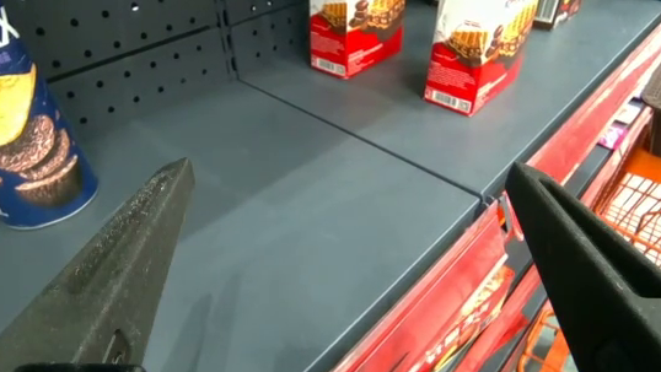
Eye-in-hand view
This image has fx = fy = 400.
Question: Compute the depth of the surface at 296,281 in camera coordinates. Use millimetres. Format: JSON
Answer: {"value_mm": 230}

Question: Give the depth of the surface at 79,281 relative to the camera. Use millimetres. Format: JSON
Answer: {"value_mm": 79}

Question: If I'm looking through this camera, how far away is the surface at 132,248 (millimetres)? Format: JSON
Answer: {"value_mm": 88}

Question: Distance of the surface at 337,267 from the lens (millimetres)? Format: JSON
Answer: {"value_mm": 237}

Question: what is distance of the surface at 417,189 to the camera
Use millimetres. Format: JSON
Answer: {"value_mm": 282}

